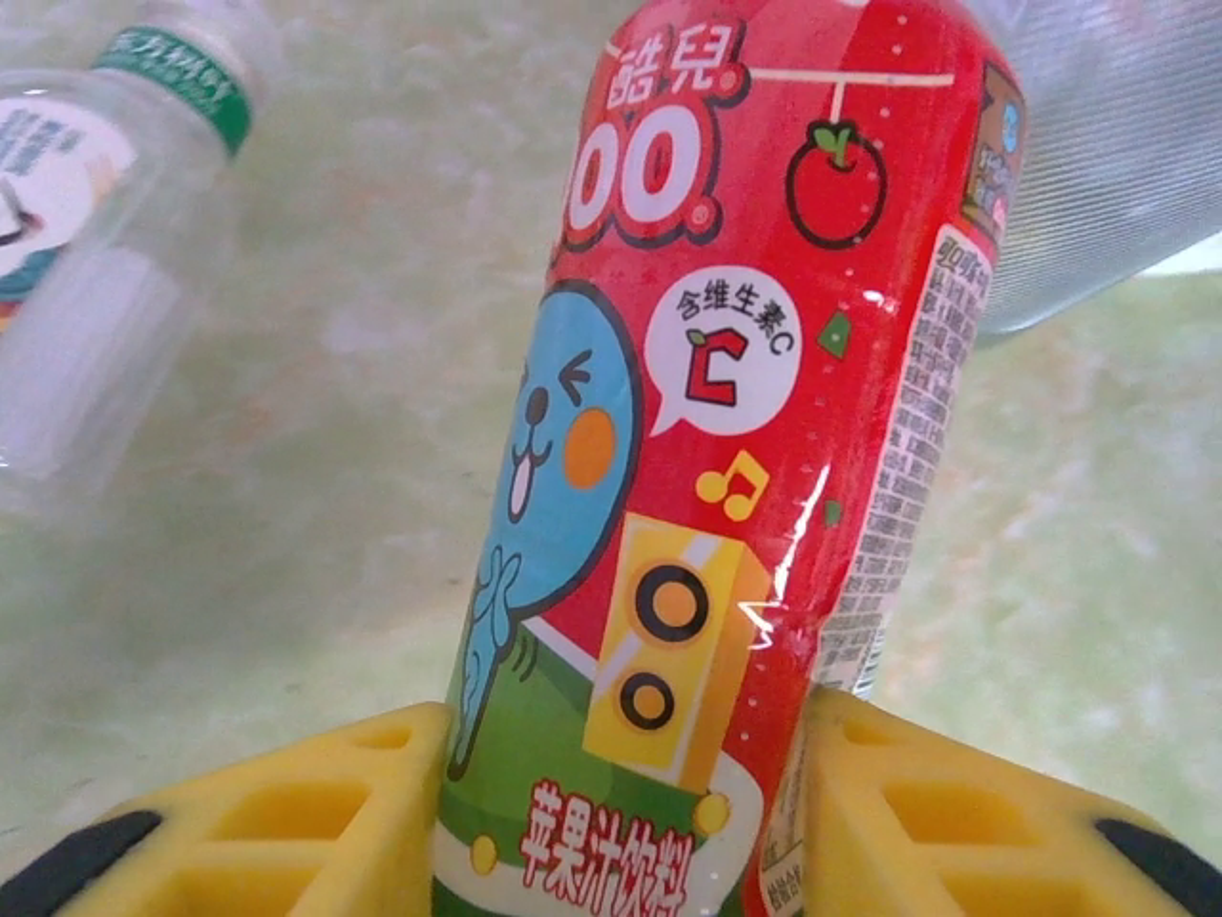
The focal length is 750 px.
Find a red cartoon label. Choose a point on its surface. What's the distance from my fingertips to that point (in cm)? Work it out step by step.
Where the fingertips would meet: at (619, 692), depth ≈ 9.5 cm
Red cartoon label: at (743, 442), depth ≈ 7.4 cm
Ahead = object depth − fingertip depth = 7.4 − 9.5 = -2.1 cm
Right of the fingertips ≈ 1.2 cm
Down from the fingertips ≈ -3.1 cm
Straight-line distance = √(ahead² + right² + down²) = √((-2.1)² + 1.2² + (-3.1)²) = 3.9 cm
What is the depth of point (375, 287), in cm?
25.6
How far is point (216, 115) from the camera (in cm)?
21.2
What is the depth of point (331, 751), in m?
0.072
